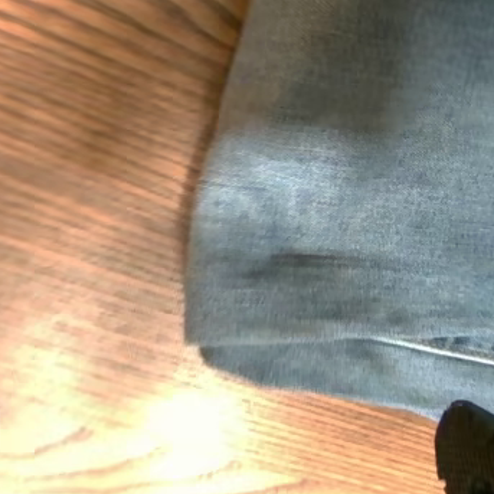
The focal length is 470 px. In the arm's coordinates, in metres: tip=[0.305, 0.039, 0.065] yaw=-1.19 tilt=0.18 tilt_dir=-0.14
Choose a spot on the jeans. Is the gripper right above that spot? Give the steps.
Jeans: at (435, 259)
Spot straight below the gripper: (200, 298)
Error right in the image ≈ 0.082 m
Error up in the image ≈ 0.010 m
Image right, in the arm's axes = (cos(yaw), sin(yaw)) = (cos(-1.19), sin(-1.19)) = (0.372, -0.928)
Image up, in the arm's axes = (-sin(yaw), cos(yaw)) = (0.928, 0.372)
Move = error right * image right + error up * image up = 0.082 * (0.372, -0.928) + 0.010 * (0.928, 0.372) = (0.040, -0.072) m
New position = tip + move = (0.305, 0.039) + (0.040, -0.072) = (0.345, -0.033) m
Length of the move = sqrt(0.040^2 + (-0.072)^2) = 0.082 m
Lined up (within 0.02 m)? 0.082 >= 0.02, so no
